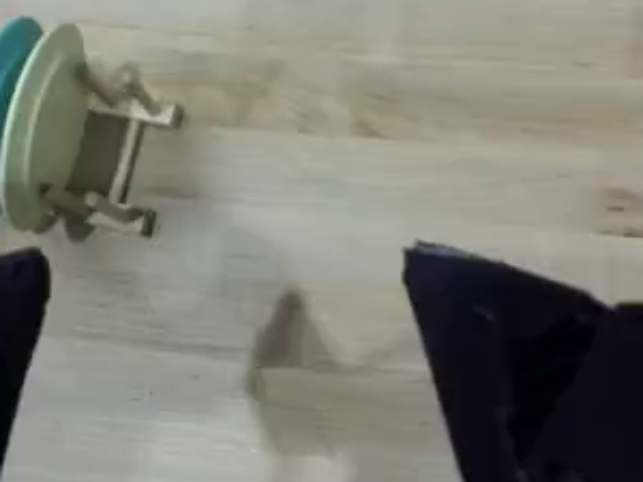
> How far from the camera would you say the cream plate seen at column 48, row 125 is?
38.8 cm.
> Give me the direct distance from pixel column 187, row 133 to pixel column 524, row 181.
19.7 cm.
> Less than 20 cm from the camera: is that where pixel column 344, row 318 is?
No.
